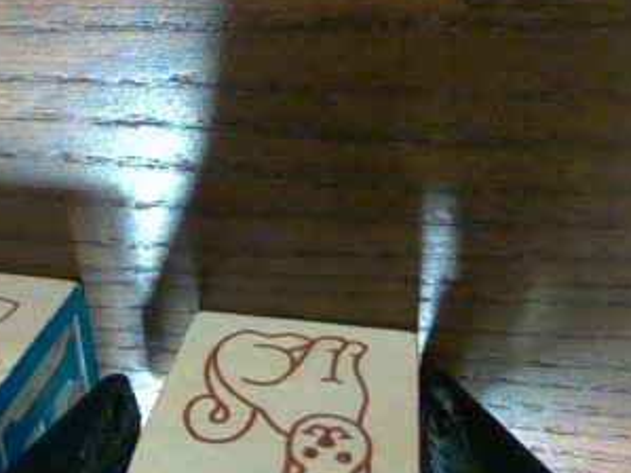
Prompt: How long would a straight line from pixel x=581, y=391 to pixel x=518, y=20 be?
1. 9 cm
2. 3 cm
3. 5 cm
4. 16 cm
Response: 3

Prompt: How long would a straight line from pixel x=425, y=24 to pixel x=148, y=307 be?
1. 4 cm
2. 5 cm
3. 3 cm
Response: 2

Prompt: closest to cam between pixel x=425, y=24 and pixel x=148, y=307?
1. pixel x=425, y=24
2. pixel x=148, y=307
Response: 1

Prompt: In this picture, how far from the camera is pixel x=518, y=20?
1. 7 cm
2. 10 cm
3. 15 cm
Response: 1

